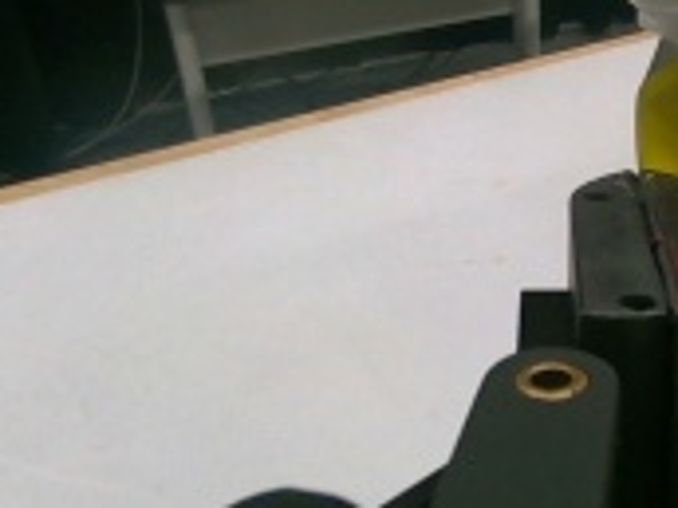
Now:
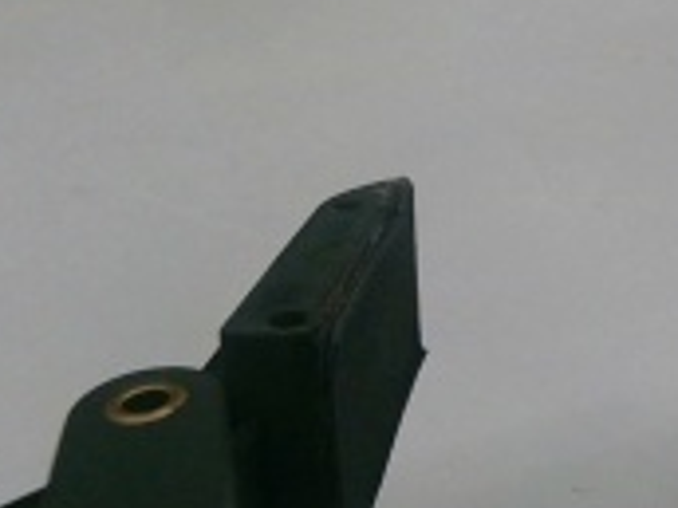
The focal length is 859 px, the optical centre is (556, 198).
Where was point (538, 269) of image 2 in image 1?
[375, 487]
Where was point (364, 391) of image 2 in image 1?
on the gripper
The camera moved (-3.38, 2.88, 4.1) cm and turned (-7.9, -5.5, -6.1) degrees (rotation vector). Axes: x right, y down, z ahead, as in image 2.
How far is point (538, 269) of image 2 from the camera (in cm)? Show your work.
Match in image 1: (375, 487)
Lens distortion: small
With the camera's turn undone = (375, 487) rotated by (7.9, 5.5, 6.1) degrees = (442, 342)
Disparity in x = 442 - 538 = -96 px
Pixels from centre = 442 - 556 = -114 px
Depth = (focal length * move right - pixels from centre * move ahead) / disparity = (859 * (-3.38) - (-114) * 4.1) / (-96) = (-2903.42 - (-467.4)) / (-96) = -2436.02 / (-96) = 25.4 cm
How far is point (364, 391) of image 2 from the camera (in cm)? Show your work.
Match in image 1: it moves with the camera, so can't triangulate
Depth: about 7.8 cm
